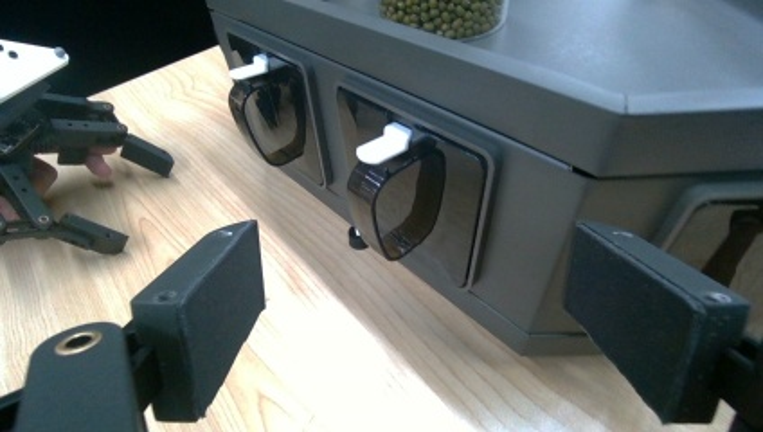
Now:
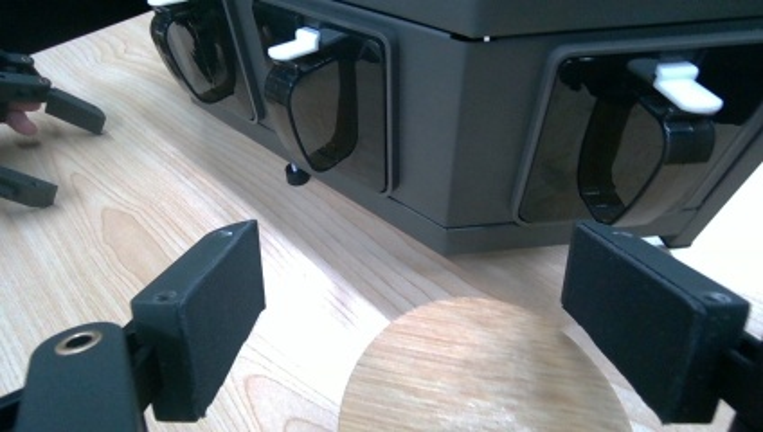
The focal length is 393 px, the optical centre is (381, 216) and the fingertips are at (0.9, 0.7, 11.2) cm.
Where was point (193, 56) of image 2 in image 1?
[263, 114]
